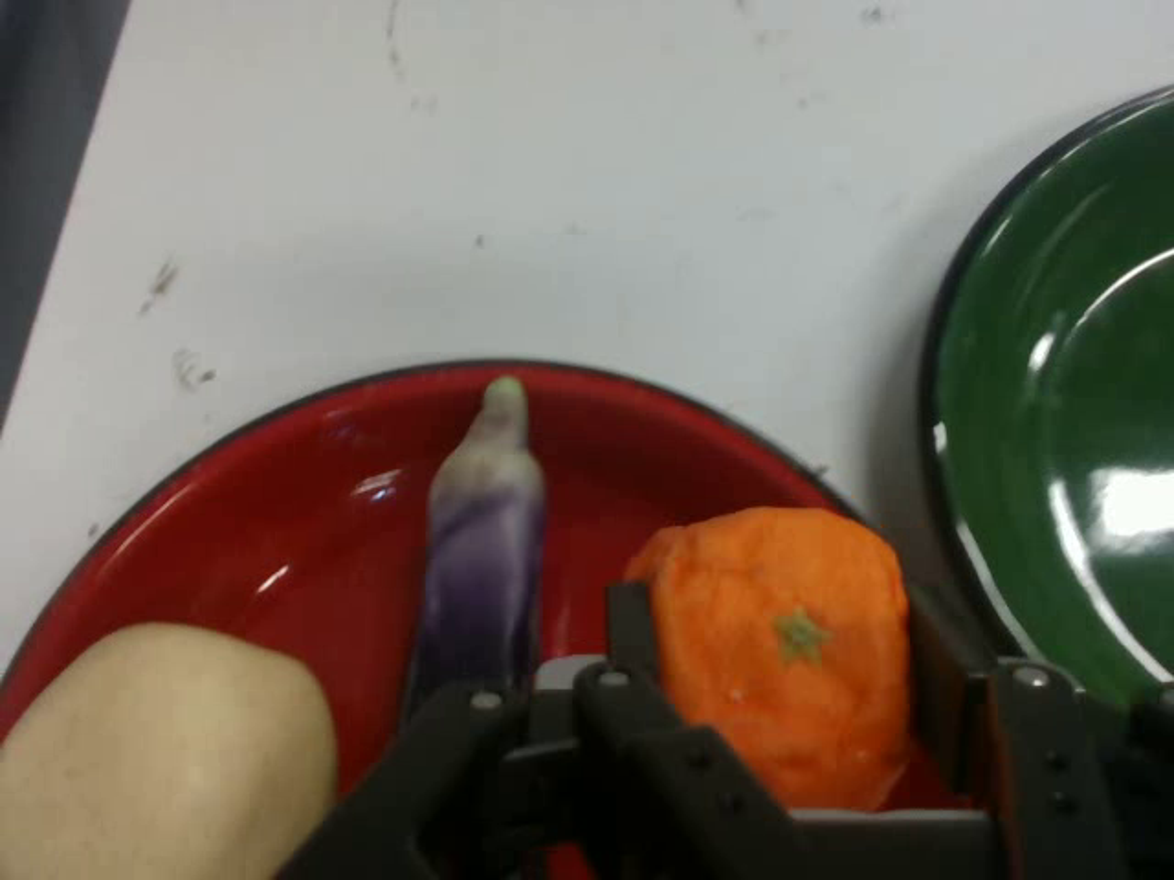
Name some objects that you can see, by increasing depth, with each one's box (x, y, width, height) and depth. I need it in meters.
1. beige potato: [0, 623, 336, 257]; 0.233 m
2. purple eggplant: [402, 378, 143, 342]; 0.264 m
3. green plate: [921, 88, 253, 614]; 0.297 m
4. red plate: [0, 361, 851, 429]; 0.310 m

